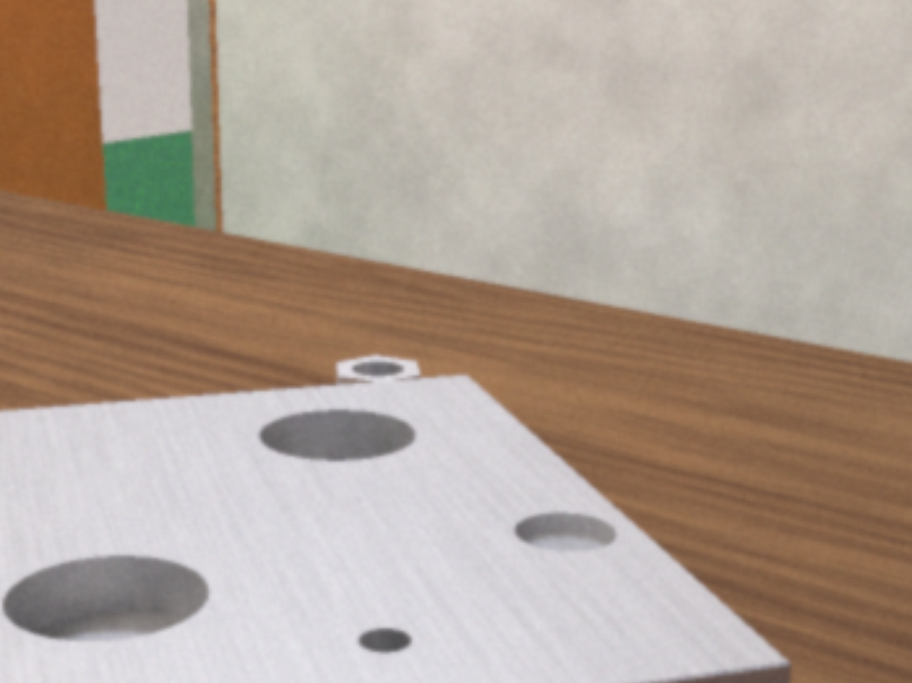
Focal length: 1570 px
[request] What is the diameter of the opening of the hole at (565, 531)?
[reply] around 2 cm
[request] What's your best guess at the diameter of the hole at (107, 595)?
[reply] around 4 cm
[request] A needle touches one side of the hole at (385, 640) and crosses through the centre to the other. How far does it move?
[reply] around 1 cm
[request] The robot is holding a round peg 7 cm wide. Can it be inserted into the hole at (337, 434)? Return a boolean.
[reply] false
